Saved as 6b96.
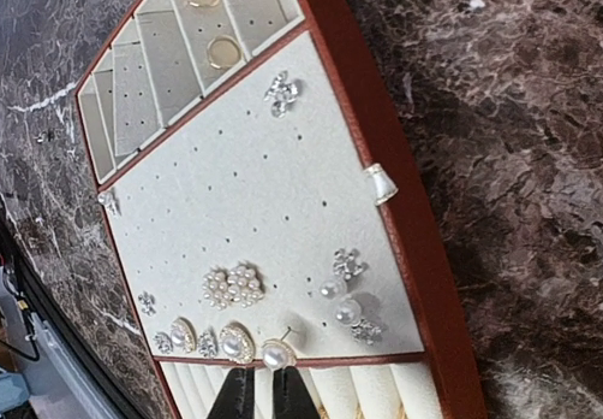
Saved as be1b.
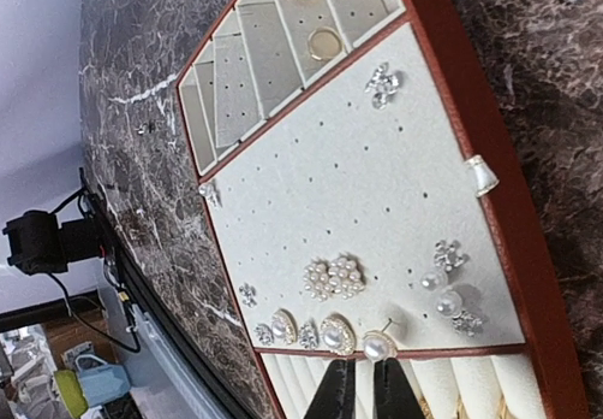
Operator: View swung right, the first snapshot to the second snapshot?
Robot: no
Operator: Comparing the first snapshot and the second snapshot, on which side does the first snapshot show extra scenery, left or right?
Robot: right
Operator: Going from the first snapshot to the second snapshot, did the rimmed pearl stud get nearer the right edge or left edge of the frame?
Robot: right edge
